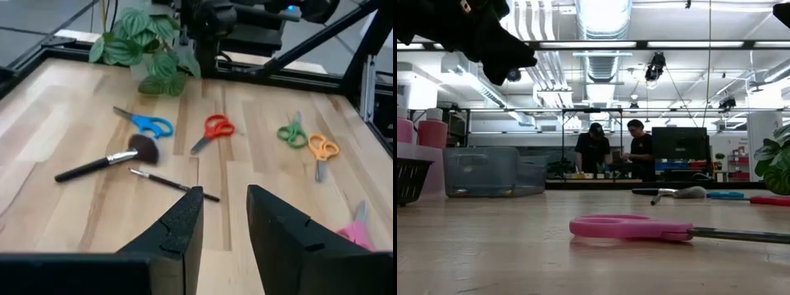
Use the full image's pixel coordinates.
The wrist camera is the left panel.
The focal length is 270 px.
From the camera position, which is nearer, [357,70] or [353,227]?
[353,227]

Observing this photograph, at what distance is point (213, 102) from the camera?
1.820 feet

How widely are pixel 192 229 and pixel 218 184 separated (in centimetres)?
32.1

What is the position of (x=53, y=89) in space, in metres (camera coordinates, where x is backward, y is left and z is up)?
(-0.519, 0.280, 0.113)

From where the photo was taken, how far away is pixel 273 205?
84 mm

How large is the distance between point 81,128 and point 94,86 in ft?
0.453

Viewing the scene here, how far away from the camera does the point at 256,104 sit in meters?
0.569

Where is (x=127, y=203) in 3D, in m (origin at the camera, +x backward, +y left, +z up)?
(-0.345, 0.090, -0.072)

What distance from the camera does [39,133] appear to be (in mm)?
422

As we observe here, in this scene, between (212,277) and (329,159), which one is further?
(329,159)

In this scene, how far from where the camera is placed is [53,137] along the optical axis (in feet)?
1.379

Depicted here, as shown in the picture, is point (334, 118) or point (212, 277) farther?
point (334, 118)

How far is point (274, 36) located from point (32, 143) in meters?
1.250

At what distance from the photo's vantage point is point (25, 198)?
13.06 inches

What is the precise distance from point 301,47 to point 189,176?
40.8cm

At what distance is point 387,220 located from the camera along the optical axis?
0.372m

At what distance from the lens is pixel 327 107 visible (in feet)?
1.974
